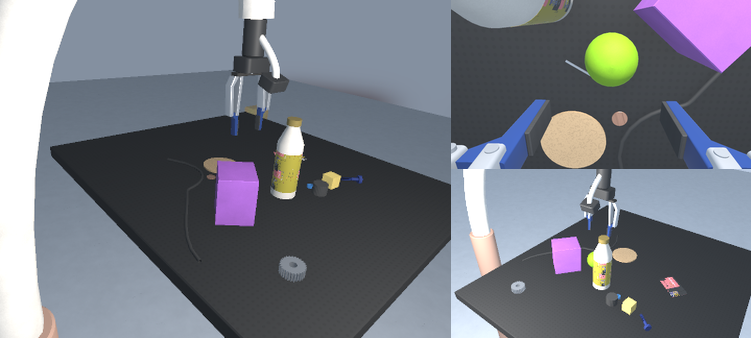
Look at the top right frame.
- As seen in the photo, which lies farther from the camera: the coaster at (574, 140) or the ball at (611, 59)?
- the coaster
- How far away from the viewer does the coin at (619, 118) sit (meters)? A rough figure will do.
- 0.26m
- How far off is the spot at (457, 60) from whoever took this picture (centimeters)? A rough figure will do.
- 24cm
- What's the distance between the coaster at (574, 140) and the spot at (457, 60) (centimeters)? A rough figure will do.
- 18cm
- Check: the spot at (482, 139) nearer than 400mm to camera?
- yes
